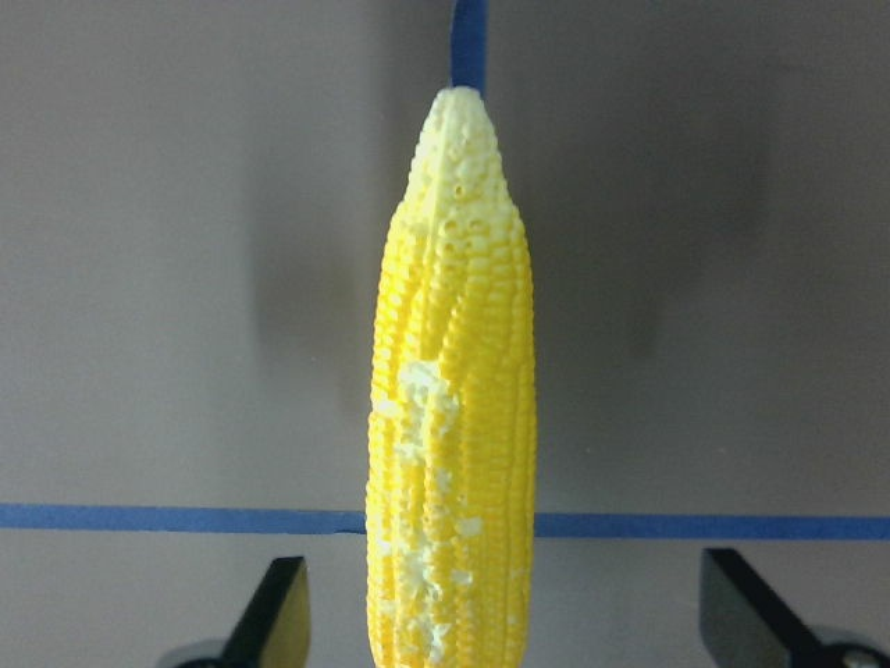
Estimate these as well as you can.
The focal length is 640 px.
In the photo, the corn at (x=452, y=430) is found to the left of the gripper.
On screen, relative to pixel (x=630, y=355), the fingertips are lower.
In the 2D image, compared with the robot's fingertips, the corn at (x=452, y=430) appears higher.
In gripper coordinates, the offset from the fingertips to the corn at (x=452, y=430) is 0.5 inches left, 1.2 inches up and 0.5 inches forward.
